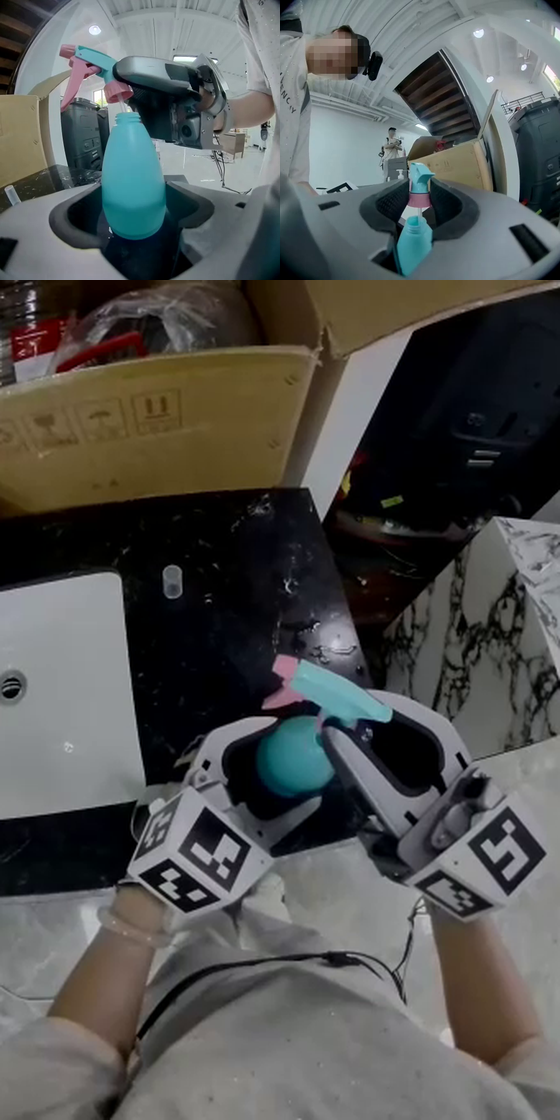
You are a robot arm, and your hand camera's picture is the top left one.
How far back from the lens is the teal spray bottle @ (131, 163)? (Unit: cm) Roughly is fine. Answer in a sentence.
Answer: The distance between the lens and the teal spray bottle @ (131, 163) is 9 cm.
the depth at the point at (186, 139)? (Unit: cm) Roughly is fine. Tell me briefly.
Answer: The point at (186, 139) sits 13 cm from the camera.
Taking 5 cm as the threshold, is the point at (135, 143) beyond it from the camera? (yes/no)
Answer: yes
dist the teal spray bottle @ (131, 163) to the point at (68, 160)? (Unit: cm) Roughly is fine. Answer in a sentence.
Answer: The segment joining the teal spray bottle @ (131, 163) and the point at (68, 160) has a length of 92 cm.
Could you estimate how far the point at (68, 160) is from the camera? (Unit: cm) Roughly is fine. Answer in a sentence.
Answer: The distance between the lens and the point at (68, 160) is 69 cm.
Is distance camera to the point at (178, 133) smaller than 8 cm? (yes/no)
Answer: no
